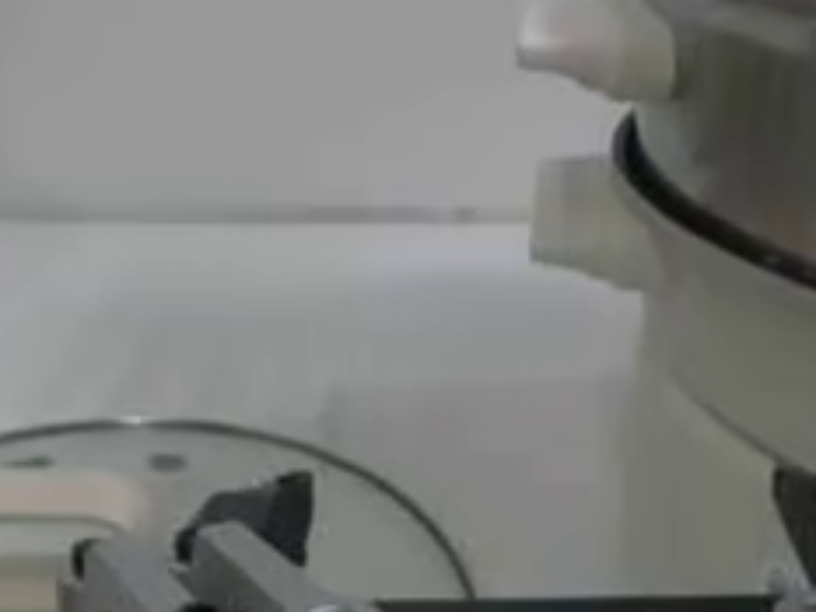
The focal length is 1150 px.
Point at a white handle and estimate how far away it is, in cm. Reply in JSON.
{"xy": [590, 36], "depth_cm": 33.0}
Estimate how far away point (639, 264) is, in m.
0.348
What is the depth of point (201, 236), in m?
0.698
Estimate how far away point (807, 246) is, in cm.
28.4
